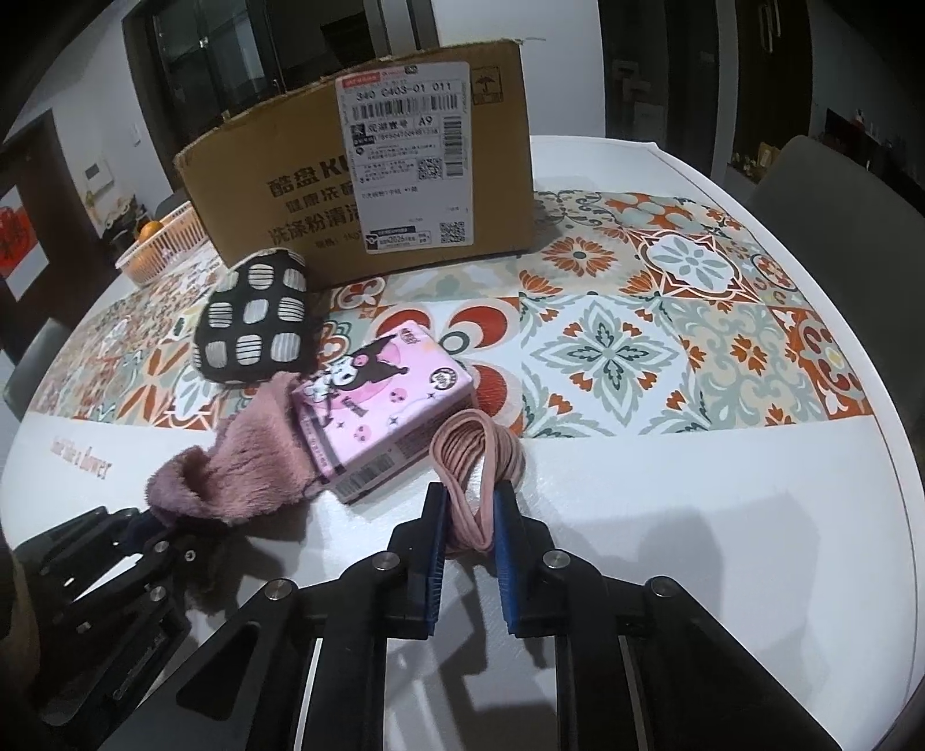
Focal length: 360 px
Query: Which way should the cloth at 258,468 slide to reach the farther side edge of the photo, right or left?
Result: right
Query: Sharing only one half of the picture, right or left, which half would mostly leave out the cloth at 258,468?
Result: right
